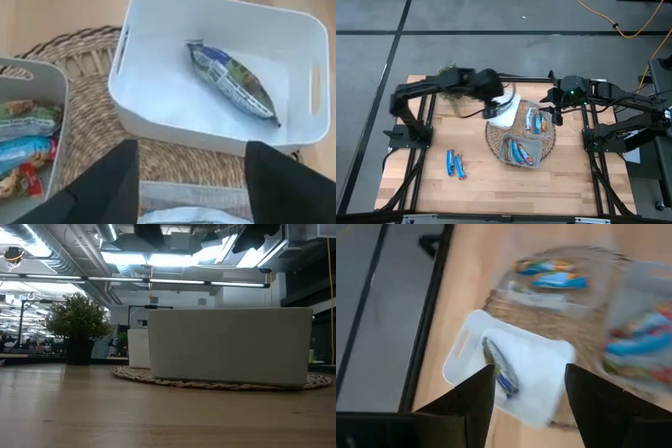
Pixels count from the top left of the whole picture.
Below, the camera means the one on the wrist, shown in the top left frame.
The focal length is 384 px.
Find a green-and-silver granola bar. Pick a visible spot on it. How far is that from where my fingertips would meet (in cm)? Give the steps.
Where the fingertips would meet: at (192, 169), depth ≈ 10.9 cm
Green-and-silver granola bar: at (232, 80), depth ≈ 41.2 cm
Forward = object depth - fingertip depth = 41.2 - 10.9 = 30.3 cm
Right of the fingertips ≈ 7.3 cm
Down from the fingertips ≈ -4.4 cm
Distance = sqrt(forward^2 + right^2 + down^2) = sqrt(30.3^2 + 7.3^2 + (-4.4)^2) = 31.5 cm
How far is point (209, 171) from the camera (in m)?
0.390
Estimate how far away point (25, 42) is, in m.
0.445
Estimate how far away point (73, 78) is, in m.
0.429
